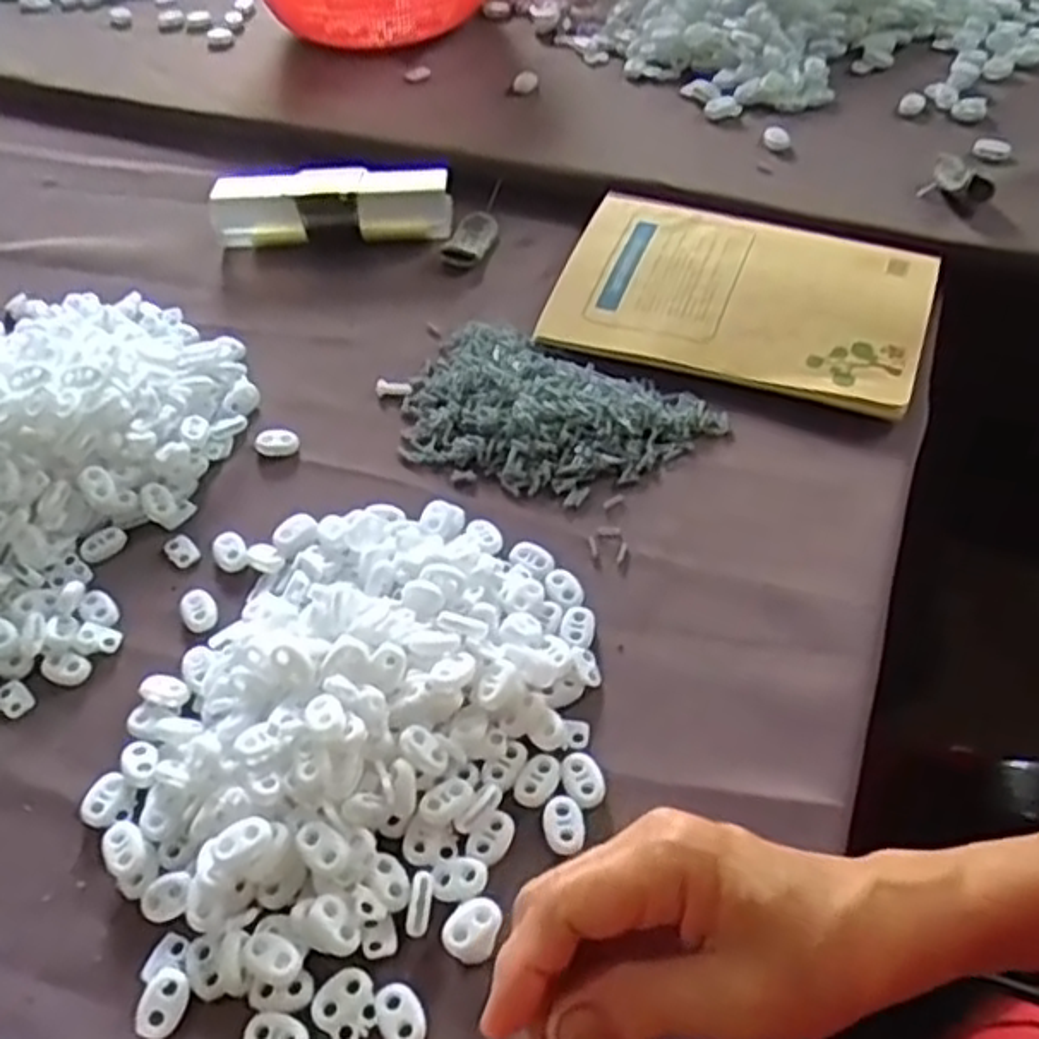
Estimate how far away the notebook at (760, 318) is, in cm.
57.1
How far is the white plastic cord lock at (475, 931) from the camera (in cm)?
35.6
